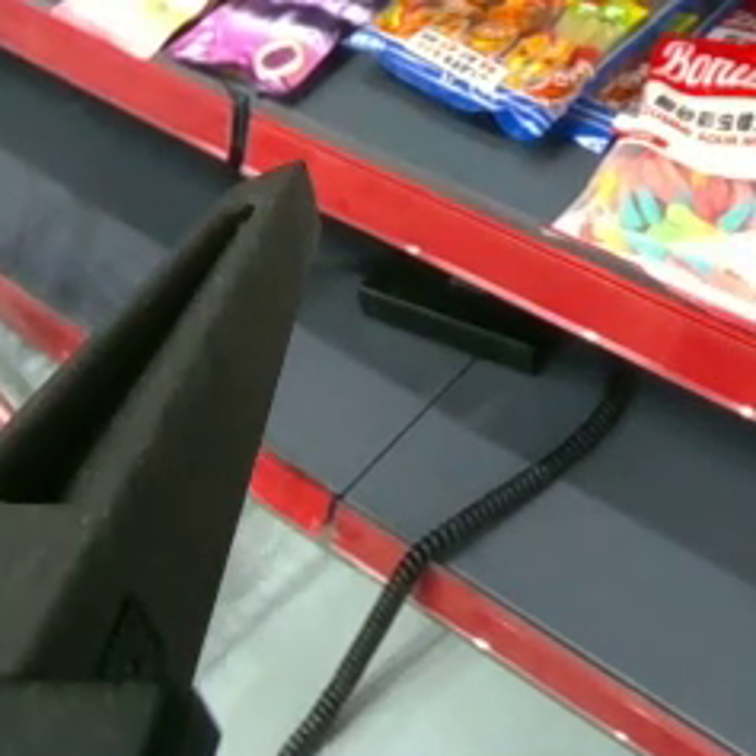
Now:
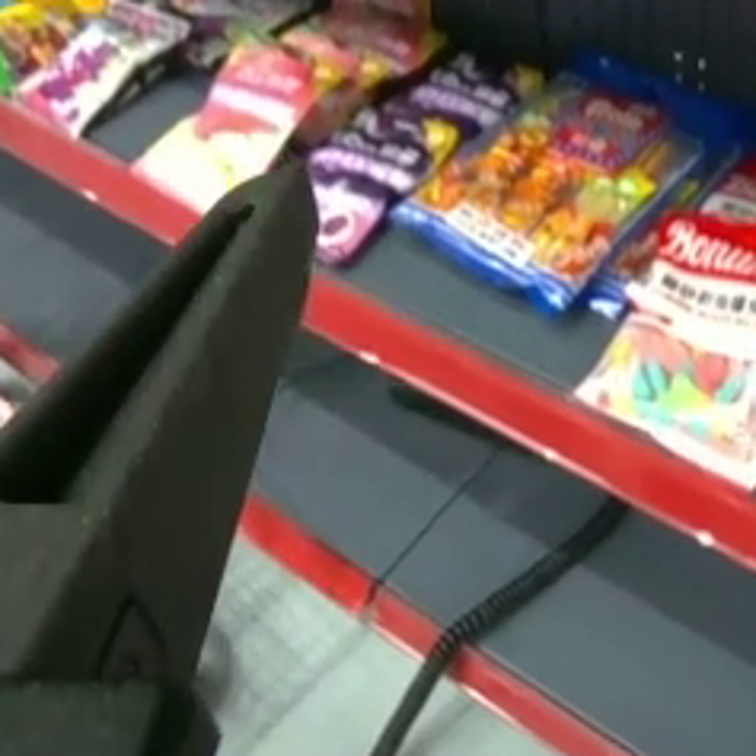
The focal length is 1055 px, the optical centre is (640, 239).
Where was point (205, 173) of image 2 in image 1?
[136, 12]
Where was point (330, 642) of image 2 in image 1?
[286, 570]
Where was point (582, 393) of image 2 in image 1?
[561, 226]
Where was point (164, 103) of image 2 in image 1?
out of view
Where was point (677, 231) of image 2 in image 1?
[673, 52]
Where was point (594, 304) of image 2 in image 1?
[578, 139]
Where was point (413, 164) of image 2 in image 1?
out of view
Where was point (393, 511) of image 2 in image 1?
[358, 425]
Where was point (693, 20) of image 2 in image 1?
out of view
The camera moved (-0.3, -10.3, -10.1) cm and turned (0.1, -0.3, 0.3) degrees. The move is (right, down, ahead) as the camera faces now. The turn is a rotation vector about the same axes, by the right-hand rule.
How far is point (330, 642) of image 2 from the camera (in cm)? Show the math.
In image 1: (286, 570)
Lens distortion: small
Corrected for the turn = (286, 570) rotated by (-0.1, 0.3, -0.3) degrees = (294, 573)
Parallax in y = 573 - 642 = -69 px
Pixels from centre = 573 - 239 = 334 px
Depth = (focal length × move down - pixels from centre × move ahead) / parallax = (1055 × (-10.3) - 334 × (-10.1)) / (-69) = (-10866.5 - (-3373.4)) / (-69) = -7493.1 / (-69) = 108.6 cm
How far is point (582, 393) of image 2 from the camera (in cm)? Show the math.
In image 1: (561, 226)
Lens distortion: small
Corrected for the turn = (561, 226) rotated by (-0.1, 0.3, -0.3) degrees = (566, 228)
Parallax in y = 228 - 393 = -165 px
Pixels from centre = 228 - 239 = -11 px
Depth = (focal length × move down - pixels from centre × move ahead) / parallax = (1055 × (-10.3) - (-11) × (-10.1)) / (-165) = (-10866.5 - 111.1) / (-165) = -10977.6 / (-165) = 66.5 cm
